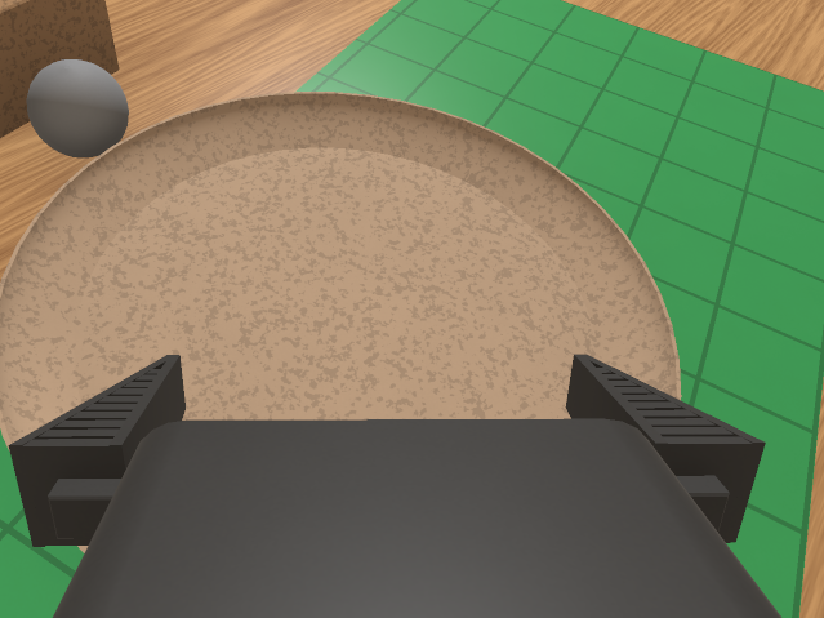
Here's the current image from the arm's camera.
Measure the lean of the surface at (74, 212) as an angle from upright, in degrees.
52 deg.
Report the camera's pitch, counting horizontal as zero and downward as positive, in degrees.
51 deg.
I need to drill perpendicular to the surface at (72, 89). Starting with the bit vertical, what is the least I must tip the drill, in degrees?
33 deg.
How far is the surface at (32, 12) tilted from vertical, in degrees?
0 deg.
